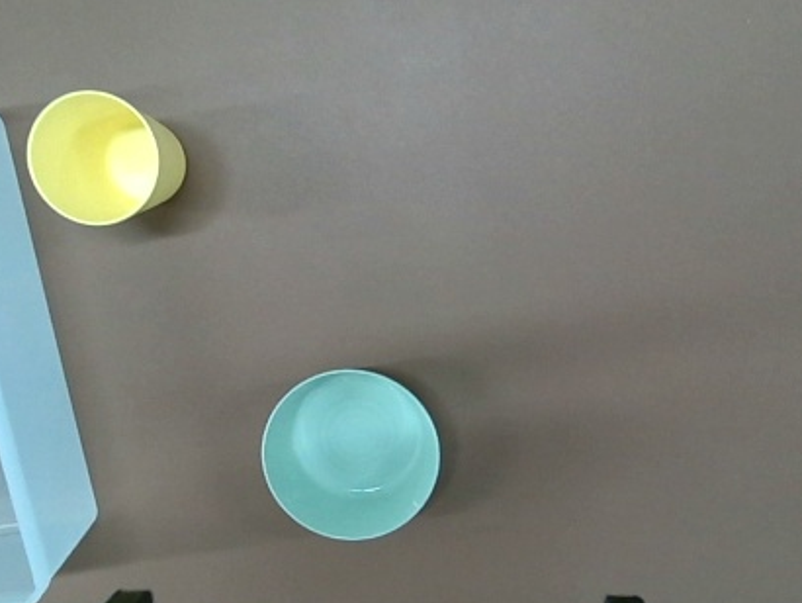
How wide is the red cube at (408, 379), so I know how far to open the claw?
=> not in frame
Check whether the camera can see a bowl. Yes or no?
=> yes
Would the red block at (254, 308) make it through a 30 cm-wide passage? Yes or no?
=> no red block in view
